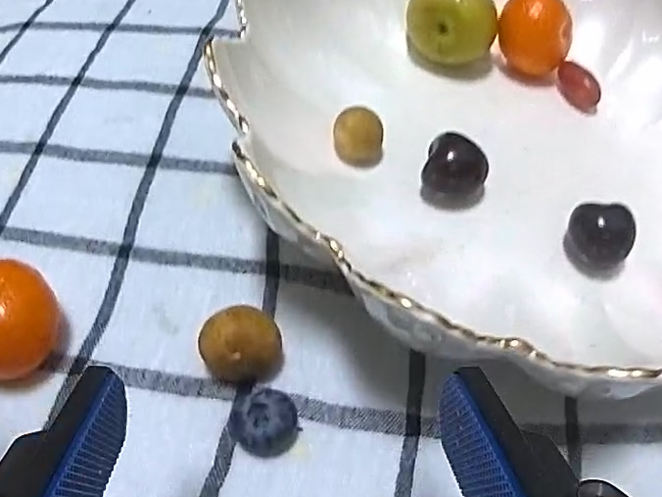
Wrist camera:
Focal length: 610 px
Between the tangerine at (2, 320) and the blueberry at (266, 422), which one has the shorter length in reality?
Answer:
The blueberry.
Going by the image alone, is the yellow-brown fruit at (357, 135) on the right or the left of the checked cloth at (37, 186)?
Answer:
Right.
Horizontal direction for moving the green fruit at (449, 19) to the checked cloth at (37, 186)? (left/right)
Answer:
Left.
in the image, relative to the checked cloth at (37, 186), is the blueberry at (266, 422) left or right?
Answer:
Right.
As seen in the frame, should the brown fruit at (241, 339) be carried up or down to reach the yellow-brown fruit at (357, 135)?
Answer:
Up.
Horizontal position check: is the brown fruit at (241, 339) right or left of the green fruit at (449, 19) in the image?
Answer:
Left.
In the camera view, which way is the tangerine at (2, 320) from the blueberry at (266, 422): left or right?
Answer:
Left.
